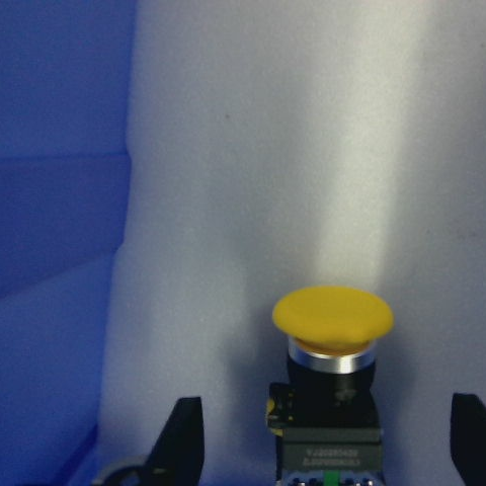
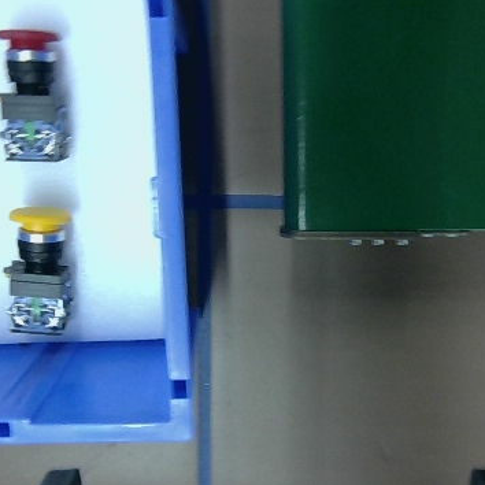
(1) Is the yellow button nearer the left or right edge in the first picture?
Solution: right
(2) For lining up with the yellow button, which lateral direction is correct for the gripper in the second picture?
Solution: left
